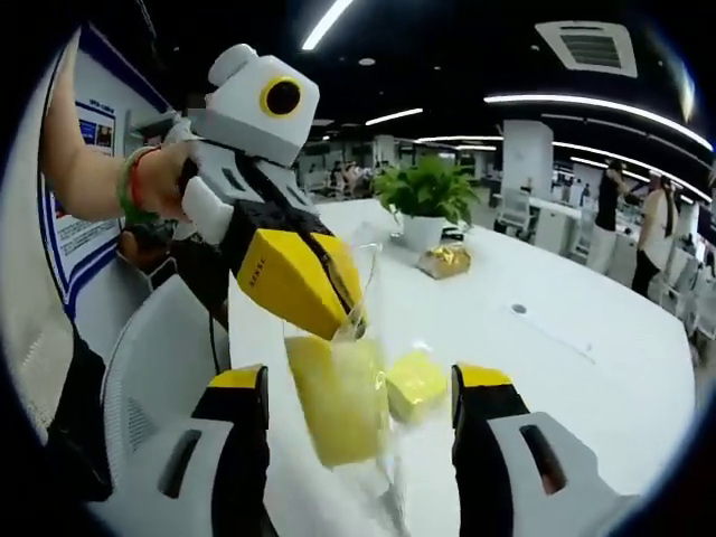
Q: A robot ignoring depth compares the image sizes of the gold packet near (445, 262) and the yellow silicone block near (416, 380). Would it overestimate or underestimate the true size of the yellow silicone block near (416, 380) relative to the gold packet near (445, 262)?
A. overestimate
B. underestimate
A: A
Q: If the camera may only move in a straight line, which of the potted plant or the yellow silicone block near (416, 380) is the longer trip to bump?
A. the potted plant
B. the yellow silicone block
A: A
